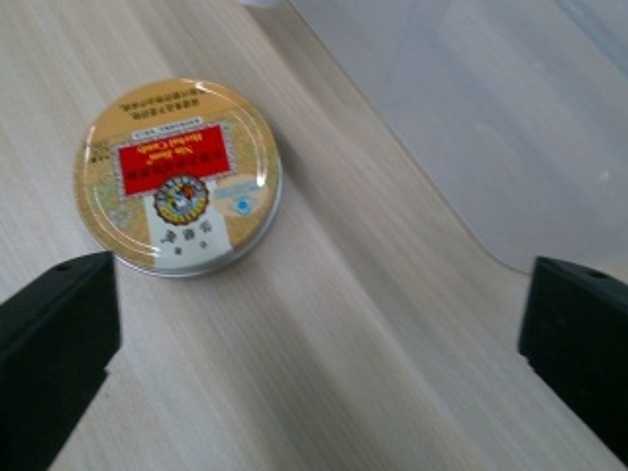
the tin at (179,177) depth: 139 mm.
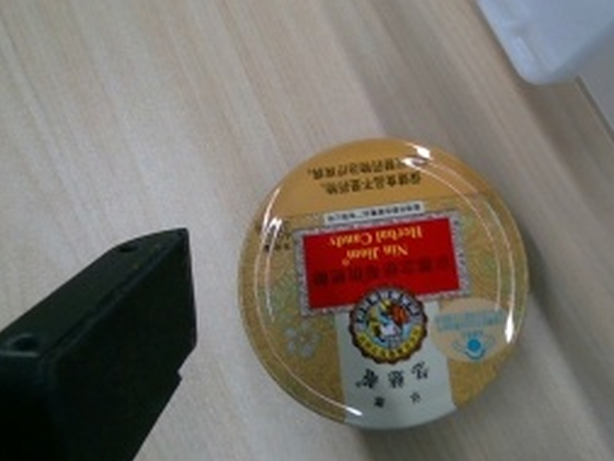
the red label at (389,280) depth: 126 mm.
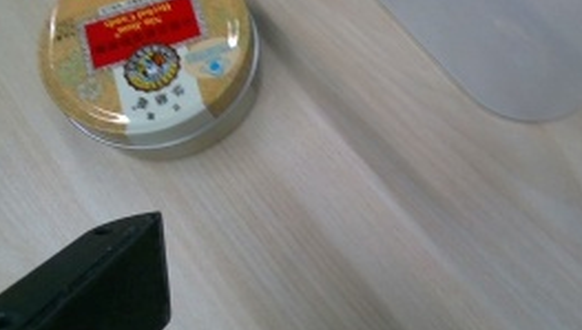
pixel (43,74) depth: 166 mm.
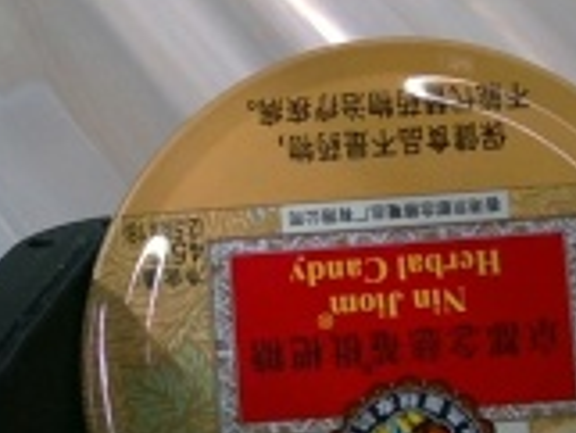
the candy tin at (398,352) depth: 75 mm.
